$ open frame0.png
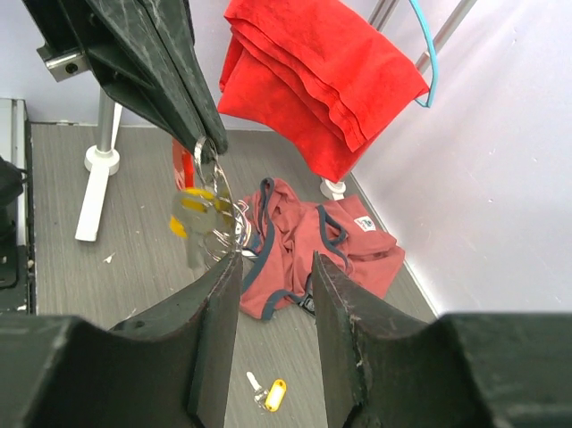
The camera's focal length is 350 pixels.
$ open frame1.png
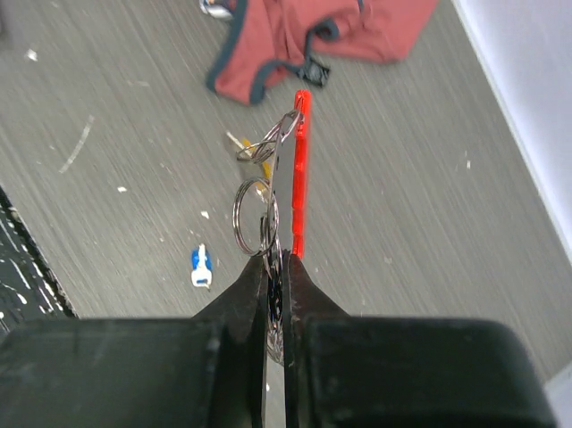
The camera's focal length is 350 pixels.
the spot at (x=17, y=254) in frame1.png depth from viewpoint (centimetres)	40.2
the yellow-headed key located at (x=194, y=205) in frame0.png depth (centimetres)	17.1
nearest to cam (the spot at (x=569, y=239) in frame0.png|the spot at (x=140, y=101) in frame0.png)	spot at (x=140, y=101) in frame0.png
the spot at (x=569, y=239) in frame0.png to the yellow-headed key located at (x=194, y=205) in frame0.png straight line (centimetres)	62.7
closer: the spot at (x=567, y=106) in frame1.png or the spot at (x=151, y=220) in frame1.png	spot at (x=151, y=220) in frame1.png
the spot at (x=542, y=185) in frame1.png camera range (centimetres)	58.8
